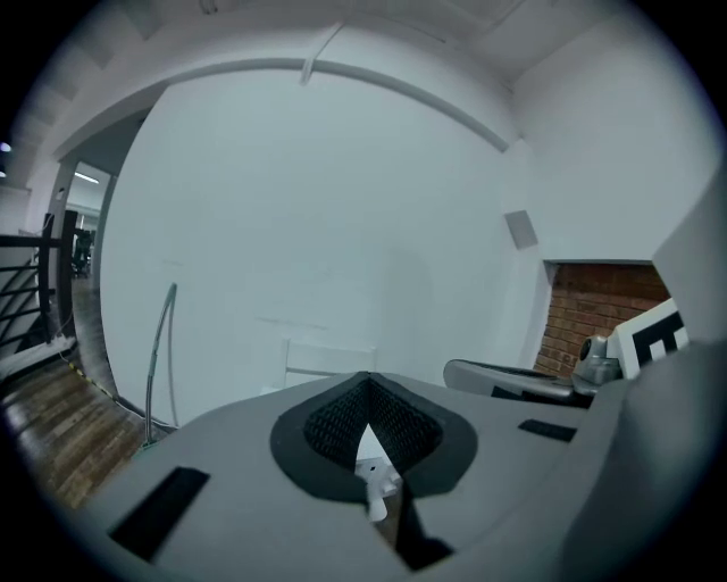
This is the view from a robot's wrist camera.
How far off is the point at (290, 235) from whoever took this picture? Use meters.
Answer:
Approx. 0.558 m
Next, the distance between the point at (234, 362) and the point at (270, 283). Use meters.
Answer:
Approx. 0.354 m
How far do you reckon the point at (516, 237) is from the point at (411, 305)? Use meters.
Answer:
Approx. 0.782 m
